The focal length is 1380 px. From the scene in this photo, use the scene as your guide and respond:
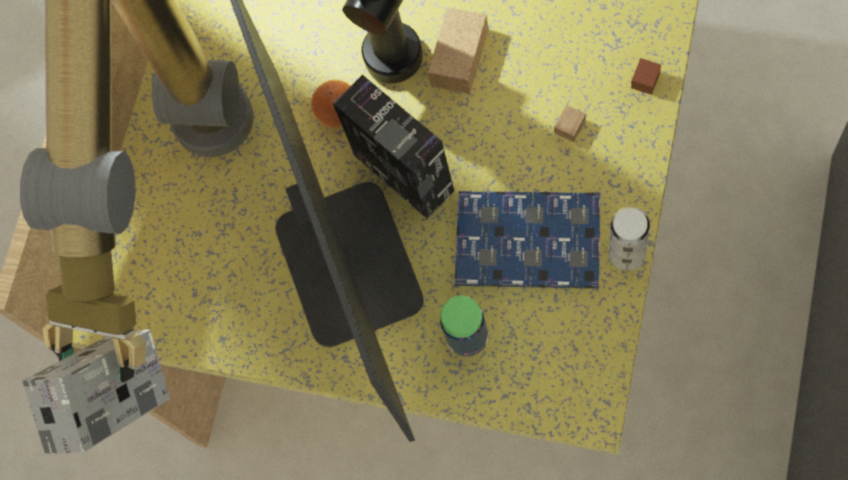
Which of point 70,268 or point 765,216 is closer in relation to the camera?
point 70,268

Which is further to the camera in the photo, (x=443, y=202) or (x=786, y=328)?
(x=786, y=328)

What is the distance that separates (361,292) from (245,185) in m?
0.254

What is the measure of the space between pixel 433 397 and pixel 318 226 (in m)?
0.463

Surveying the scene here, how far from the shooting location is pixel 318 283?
6.579 ft

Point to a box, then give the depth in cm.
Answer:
(458, 50), 205.8 cm

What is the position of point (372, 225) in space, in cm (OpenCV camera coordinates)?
(-7.6, -2.1, 202.5)

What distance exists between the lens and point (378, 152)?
1.916 m

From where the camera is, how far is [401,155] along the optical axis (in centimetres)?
185.5

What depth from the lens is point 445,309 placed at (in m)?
1.860

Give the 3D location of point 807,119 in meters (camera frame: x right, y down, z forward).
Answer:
(0.809, -0.254, 2.902)

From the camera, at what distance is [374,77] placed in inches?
82.83

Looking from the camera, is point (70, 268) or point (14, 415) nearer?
point (70, 268)

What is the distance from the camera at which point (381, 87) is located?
2.106 meters

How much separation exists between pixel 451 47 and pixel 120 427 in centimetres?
76.6

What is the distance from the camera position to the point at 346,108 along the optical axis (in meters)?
1.887

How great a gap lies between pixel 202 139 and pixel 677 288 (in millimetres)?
1159

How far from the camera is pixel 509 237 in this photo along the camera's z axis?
199.3cm
